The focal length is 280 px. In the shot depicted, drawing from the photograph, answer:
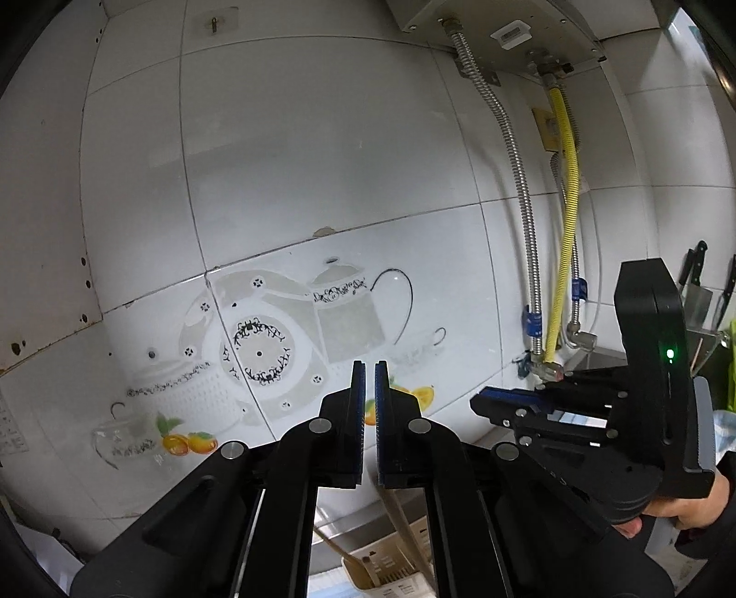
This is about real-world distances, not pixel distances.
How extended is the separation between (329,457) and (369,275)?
0.743 ft

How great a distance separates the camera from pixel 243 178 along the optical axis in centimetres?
22.4

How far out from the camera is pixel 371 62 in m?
0.26

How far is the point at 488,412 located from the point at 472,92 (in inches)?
16.42

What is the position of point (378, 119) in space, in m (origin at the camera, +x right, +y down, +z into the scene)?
(0.009, -0.197, 0.269)

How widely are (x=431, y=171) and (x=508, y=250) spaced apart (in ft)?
0.54

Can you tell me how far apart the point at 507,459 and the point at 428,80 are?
1.326 feet

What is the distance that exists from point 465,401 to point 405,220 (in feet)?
0.87

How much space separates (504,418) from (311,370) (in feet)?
0.61

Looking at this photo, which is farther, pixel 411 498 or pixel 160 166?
pixel 411 498

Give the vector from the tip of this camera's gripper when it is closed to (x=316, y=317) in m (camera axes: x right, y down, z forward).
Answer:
(-0.052, -0.016, 0.139)

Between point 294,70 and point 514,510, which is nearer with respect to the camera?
point 514,510

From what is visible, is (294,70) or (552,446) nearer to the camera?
(552,446)

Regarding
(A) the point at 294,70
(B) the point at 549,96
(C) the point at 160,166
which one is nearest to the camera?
(C) the point at 160,166

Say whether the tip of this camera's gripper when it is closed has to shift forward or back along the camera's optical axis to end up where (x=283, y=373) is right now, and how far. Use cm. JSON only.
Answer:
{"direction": "forward", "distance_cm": 13.1}

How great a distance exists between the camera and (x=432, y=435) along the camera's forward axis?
74 millimetres

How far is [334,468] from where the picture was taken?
0.07m

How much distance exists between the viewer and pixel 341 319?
0.28 metres

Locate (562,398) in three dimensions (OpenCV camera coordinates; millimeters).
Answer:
(130, 68, 151)

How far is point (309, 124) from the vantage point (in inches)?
9.48

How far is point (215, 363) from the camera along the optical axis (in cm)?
23.2

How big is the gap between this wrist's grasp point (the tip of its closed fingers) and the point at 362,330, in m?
0.16

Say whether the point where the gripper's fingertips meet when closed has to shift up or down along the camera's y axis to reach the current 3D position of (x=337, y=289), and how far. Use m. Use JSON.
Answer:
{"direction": "up", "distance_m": 0.043}

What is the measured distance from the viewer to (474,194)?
334 millimetres

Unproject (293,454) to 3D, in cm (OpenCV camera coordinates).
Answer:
(-2.1, 4.2, 6.6)

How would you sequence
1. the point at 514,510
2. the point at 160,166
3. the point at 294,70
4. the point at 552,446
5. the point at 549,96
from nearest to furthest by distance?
1. the point at 514,510
2. the point at 552,446
3. the point at 160,166
4. the point at 294,70
5. the point at 549,96

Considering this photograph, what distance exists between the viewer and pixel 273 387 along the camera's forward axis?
25.8 centimetres
